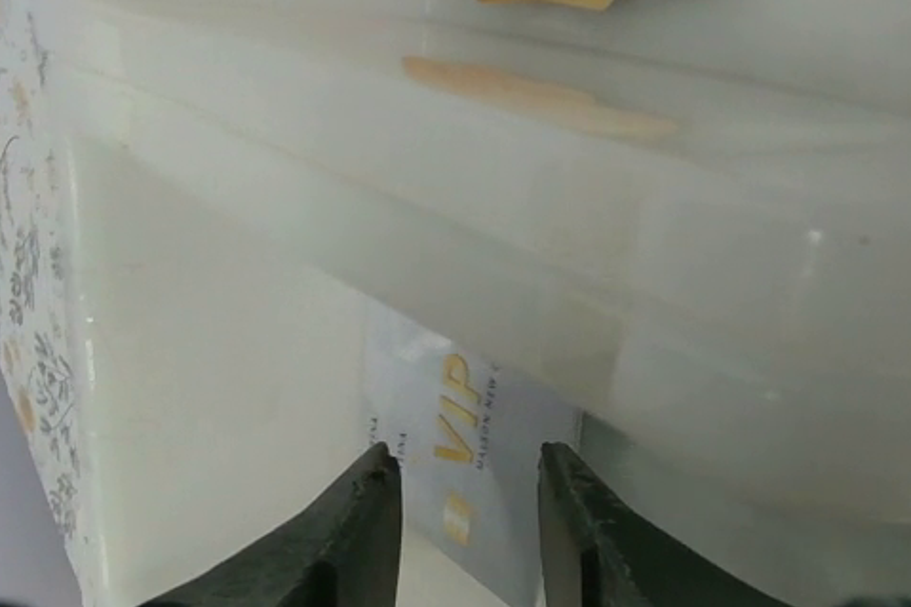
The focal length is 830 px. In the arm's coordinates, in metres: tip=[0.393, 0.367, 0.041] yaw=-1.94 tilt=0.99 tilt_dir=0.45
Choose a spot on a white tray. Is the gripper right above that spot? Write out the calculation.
White tray: pixel (801, 276)
Going straight down, the gripper lands at: (551, 435)
Gap right in the picture ≈ 0.081 m
Gap up in the picture ≈ 0.048 m
Picture right, in the arm's axes = (cos(yaw), sin(yaw)) = (cos(-1.94), sin(-1.94)) = (-0.361, -0.933)
Picture up, in the arm's axes = (-sin(yaw), cos(yaw)) = (0.933, -0.361)
Move = gap right × picture right + gap up × picture up = 0.081 × (-0.361, -0.933) + 0.048 × (0.933, -0.361) = (0.016, -0.093) m
New position = tip + move = (0.393, 0.367) + (0.016, -0.093) = (0.409, 0.274) m
Length of the move = √(0.016² + (-0.093)²) = 0.094 m
Lined up (within 0.02 m)? 0.094 ≥ 0.02, so no
